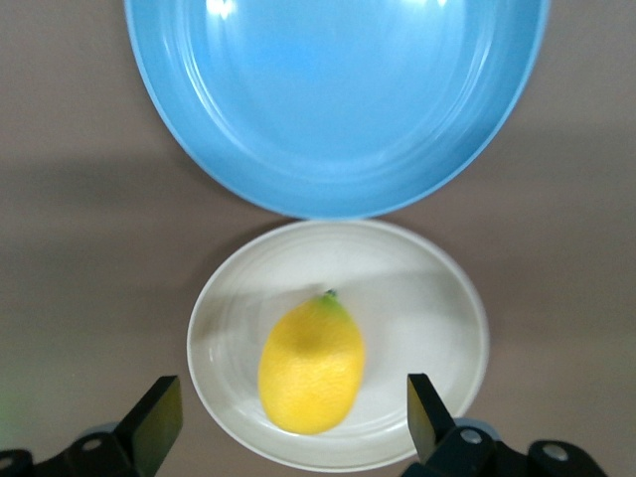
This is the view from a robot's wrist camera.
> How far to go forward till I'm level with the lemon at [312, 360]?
The lemon at [312, 360]: 58 millimeters.
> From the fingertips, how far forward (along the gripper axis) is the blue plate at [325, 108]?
I'd say 71 millimeters.
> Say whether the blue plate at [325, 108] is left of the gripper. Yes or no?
No.
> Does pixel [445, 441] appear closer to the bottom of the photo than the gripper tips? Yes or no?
Yes.
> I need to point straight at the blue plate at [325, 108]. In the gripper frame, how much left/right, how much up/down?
Go 14 millimeters to the right and 128 millimeters up.
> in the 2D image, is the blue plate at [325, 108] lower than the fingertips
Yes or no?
No.
